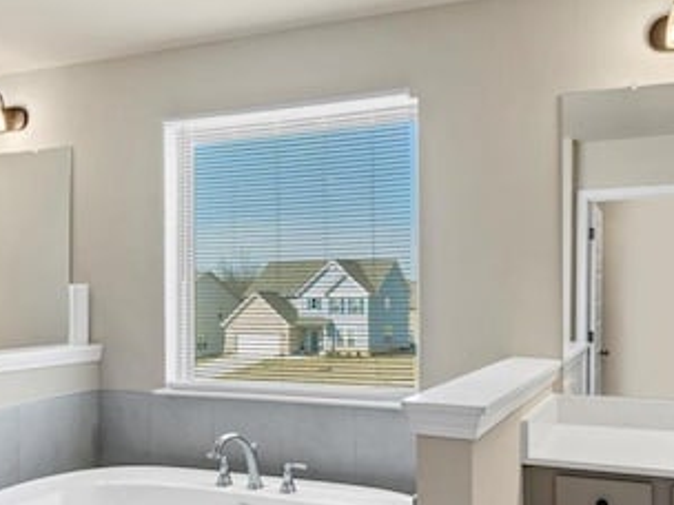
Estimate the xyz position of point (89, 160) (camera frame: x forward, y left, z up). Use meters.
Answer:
(3.51, 1.10, 0.41)

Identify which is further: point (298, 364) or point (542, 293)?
point (298, 364)

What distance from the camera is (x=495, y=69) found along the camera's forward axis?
270 centimetres

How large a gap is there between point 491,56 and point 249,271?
1326 millimetres

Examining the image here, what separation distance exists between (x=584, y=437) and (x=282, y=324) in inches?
53.5

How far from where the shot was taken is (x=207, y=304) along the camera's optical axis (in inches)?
132

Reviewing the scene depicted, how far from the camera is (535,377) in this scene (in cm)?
215

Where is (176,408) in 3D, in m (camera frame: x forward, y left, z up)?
(3.27, 0.68, -0.67)

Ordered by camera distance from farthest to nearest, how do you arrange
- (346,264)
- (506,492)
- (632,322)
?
1. (346,264)
2. (632,322)
3. (506,492)

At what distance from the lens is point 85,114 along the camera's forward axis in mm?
3533

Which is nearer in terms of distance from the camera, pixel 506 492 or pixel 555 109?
pixel 506 492

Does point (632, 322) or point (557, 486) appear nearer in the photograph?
point (557, 486)

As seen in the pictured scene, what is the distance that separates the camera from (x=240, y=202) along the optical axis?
3.29 m

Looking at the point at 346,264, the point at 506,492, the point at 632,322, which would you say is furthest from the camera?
the point at 346,264

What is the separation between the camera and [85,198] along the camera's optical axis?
11.5 feet

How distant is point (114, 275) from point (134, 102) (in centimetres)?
76

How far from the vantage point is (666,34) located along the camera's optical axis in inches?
95.6

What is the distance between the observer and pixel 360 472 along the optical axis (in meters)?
2.87

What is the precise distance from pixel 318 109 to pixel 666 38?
4.28 ft

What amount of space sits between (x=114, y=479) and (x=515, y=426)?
1.74m

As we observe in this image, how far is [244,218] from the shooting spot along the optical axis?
10.8 ft

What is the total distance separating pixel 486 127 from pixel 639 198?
22.9 inches

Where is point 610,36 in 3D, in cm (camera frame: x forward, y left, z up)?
(254, -92, 72)
